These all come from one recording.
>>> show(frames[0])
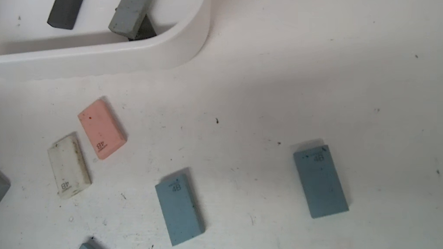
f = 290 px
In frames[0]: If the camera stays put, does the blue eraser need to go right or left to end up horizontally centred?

left

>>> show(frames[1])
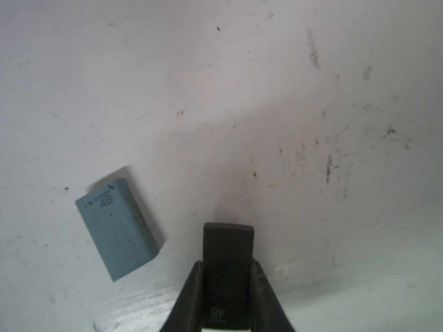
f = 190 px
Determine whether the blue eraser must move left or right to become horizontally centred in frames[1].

right

